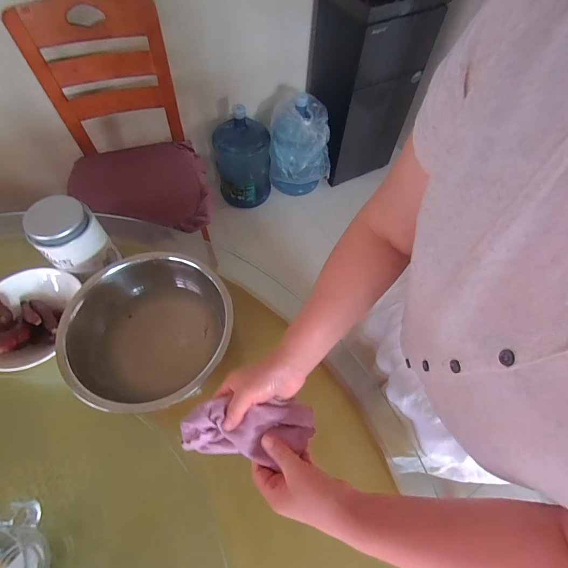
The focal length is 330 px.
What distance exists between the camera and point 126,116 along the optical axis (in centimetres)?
123.3

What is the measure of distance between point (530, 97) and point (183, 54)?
4.550ft

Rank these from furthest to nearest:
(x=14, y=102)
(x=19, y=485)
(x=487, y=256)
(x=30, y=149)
1. (x=30, y=149)
2. (x=14, y=102)
3. (x=19, y=485)
4. (x=487, y=256)

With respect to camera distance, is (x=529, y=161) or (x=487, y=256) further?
(x=487, y=256)

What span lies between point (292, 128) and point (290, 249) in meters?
0.67

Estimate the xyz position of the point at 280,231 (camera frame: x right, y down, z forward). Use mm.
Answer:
(-19, -288, 1829)

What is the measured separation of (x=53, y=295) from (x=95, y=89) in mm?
938

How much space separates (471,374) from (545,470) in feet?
0.25

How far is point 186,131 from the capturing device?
4.895ft

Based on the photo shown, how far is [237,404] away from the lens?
383 millimetres

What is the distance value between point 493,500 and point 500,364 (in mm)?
177

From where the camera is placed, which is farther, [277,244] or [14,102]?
[277,244]

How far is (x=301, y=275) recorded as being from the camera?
1906 mm

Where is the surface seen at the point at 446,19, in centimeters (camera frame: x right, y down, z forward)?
(61.0, -99.4, 124.0)

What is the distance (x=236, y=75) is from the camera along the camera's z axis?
151.3cm

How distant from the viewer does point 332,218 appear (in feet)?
6.09

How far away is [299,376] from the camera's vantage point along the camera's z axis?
403 mm

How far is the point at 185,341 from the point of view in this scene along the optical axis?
55.6 centimetres

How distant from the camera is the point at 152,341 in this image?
21.41 inches

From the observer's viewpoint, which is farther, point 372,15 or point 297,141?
point 297,141

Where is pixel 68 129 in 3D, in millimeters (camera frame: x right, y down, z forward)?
(-798, -571, 1221)

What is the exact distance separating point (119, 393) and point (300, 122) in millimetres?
1291

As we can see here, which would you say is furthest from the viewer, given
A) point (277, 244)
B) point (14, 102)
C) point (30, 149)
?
point (277, 244)
